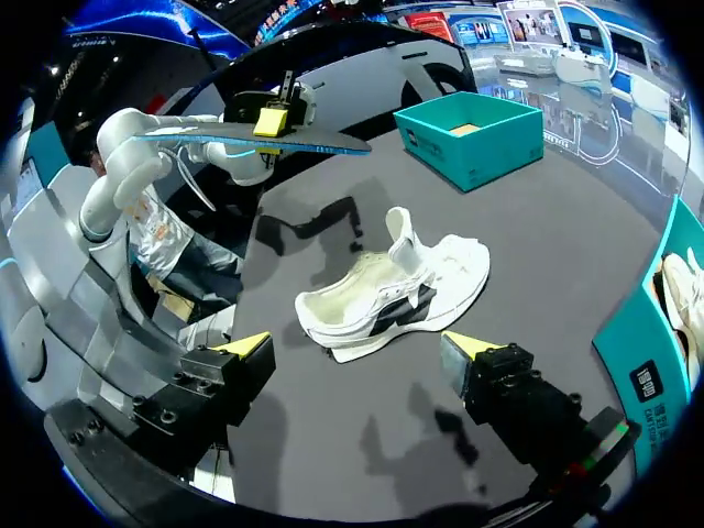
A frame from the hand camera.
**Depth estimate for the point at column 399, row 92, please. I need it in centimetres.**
222.8

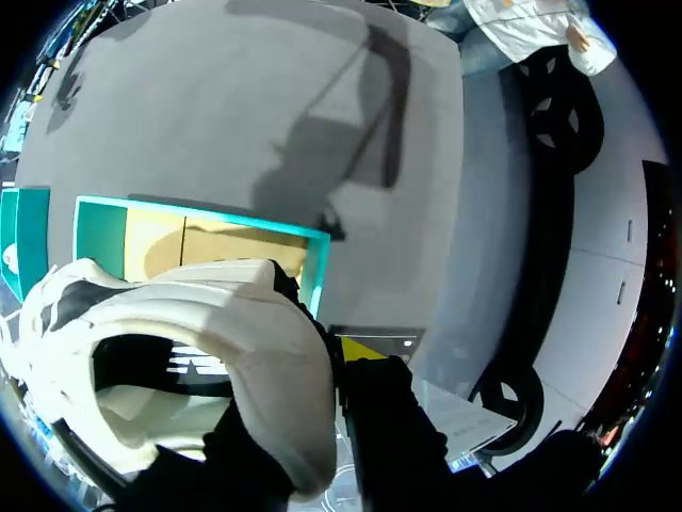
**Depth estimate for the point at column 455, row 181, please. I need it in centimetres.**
39.6

